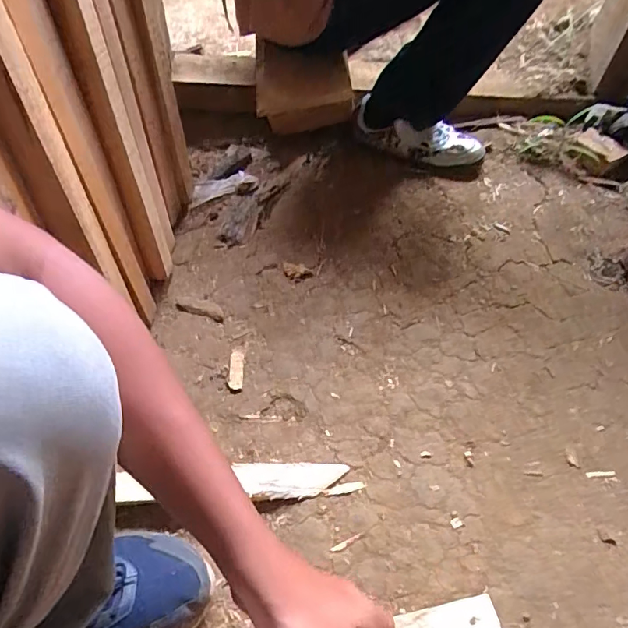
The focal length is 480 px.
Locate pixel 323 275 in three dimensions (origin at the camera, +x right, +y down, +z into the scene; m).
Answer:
(0.016, -0.063, 0.783)

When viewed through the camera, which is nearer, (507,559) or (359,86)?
(507,559)

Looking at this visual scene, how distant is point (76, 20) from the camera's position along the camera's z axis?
1.671ft

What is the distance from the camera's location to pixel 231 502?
30.3cm

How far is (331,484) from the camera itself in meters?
0.591

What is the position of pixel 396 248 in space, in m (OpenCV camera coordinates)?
(0.140, -0.111, 0.814)

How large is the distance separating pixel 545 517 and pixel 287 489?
31.3 centimetres

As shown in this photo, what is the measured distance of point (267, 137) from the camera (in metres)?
0.997

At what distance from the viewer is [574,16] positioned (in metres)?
1.021

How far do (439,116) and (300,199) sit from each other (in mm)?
295

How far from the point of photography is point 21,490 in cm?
15.8

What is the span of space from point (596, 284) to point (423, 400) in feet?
1.285

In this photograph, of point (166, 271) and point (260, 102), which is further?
point (260, 102)

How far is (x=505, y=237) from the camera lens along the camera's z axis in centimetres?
84.5

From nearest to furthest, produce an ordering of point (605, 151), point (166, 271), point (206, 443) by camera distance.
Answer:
point (206, 443) → point (166, 271) → point (605, 151)

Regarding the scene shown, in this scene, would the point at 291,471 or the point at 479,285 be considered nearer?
the point at 291,471

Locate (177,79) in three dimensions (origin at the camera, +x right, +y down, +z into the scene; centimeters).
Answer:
(-27.0, -46.2, 94.2)

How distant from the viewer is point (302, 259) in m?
0.793

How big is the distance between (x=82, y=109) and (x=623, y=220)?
2.965ft

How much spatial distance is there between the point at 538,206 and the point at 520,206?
0.035m

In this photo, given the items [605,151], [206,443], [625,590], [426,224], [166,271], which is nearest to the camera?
[206,443]

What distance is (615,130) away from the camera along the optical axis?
0.935 m

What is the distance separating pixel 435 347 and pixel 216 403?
1.069 ft
